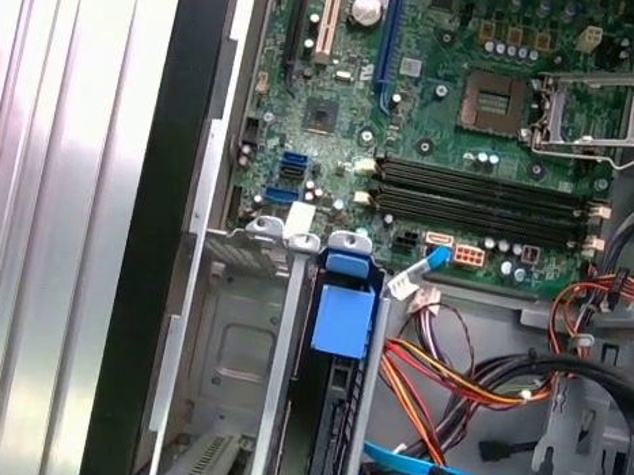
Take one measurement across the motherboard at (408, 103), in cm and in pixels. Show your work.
Real span ≈ 24.3 cm
Edge pixels: (255, 75), (632, 146)
Apparent span = √((632 - 255)² + (146 - 75)²) = 384 px
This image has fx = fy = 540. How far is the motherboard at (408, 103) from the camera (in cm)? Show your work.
Distance from the camera = focal length × real span / apparent span = 540 × 24.3 / 384 = 34.2 cm
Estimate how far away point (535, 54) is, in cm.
35.0
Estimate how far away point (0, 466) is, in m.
0.37
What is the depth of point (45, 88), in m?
0.38
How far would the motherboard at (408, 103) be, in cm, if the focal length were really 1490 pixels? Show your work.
Distance from the camera = focal length × real span / apparent span = 1490 × 24.3 / 384 = 94.3 cm
